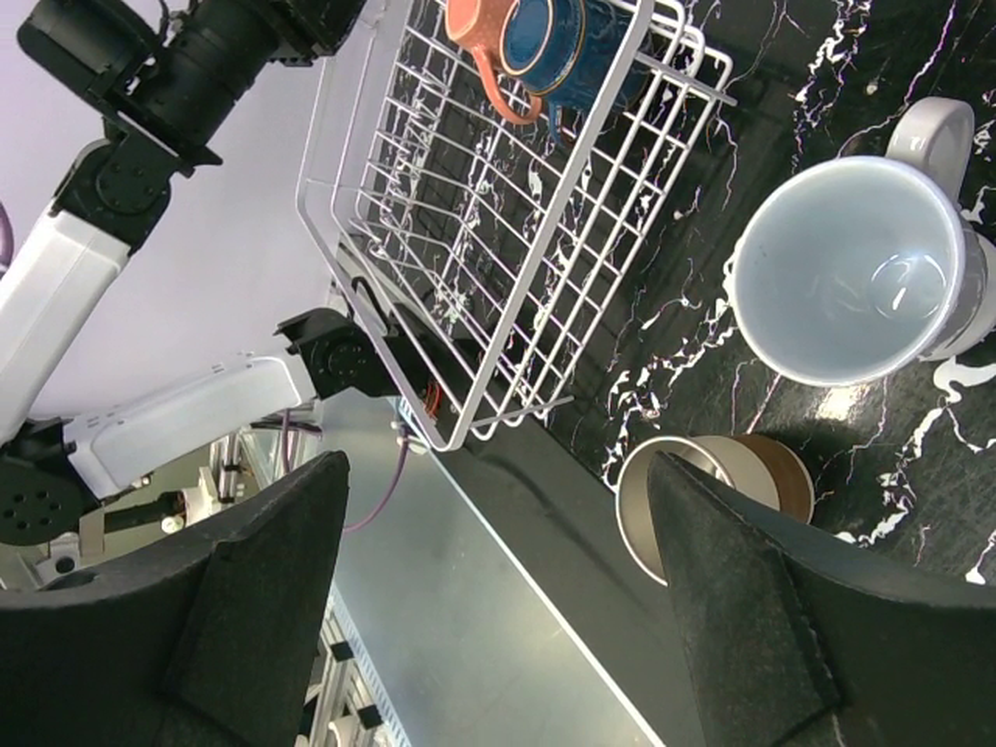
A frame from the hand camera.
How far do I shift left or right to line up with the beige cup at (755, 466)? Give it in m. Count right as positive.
0.13
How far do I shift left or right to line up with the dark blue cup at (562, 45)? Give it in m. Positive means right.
0.04
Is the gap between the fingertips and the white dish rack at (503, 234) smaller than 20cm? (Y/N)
N
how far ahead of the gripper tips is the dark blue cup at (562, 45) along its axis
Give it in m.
0.29
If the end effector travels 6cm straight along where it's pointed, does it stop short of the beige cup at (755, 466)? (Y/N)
Y
